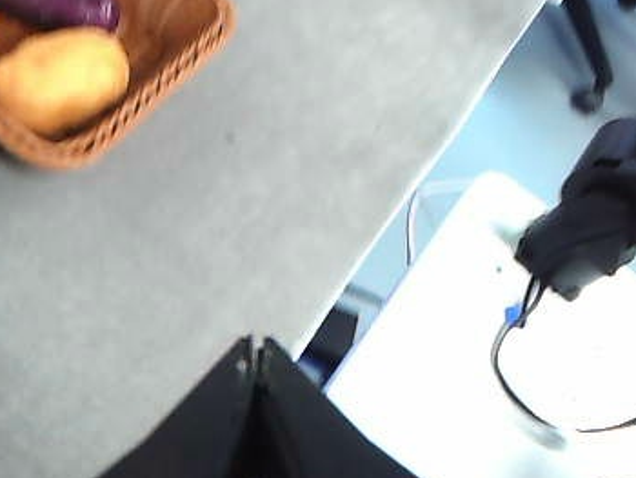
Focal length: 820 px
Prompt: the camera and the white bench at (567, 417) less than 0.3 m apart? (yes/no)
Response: No.

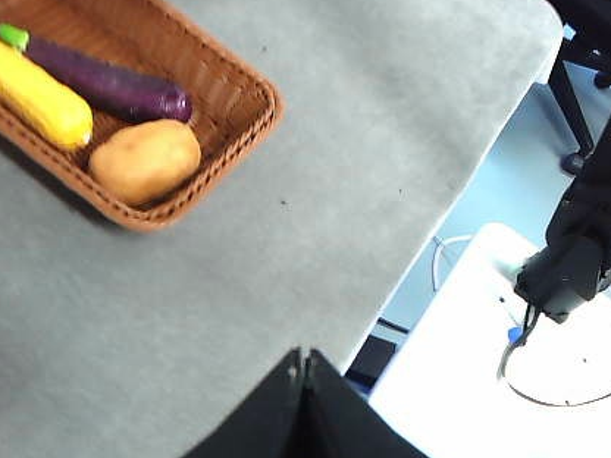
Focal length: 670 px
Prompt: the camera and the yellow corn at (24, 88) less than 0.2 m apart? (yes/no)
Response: No.

